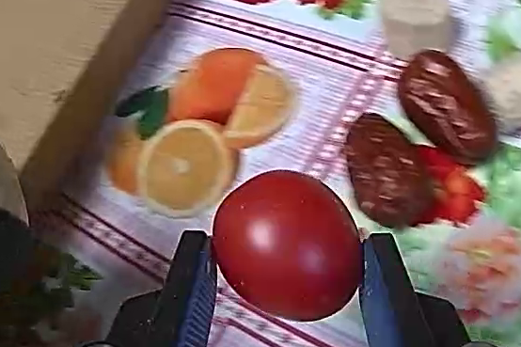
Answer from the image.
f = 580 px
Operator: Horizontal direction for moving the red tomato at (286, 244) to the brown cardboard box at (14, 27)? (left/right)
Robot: left
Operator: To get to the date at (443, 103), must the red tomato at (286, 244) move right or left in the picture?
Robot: right
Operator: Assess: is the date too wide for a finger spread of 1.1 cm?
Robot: yes
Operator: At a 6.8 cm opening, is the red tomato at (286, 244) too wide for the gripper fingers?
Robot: no
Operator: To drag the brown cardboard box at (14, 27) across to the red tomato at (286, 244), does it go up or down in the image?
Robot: down
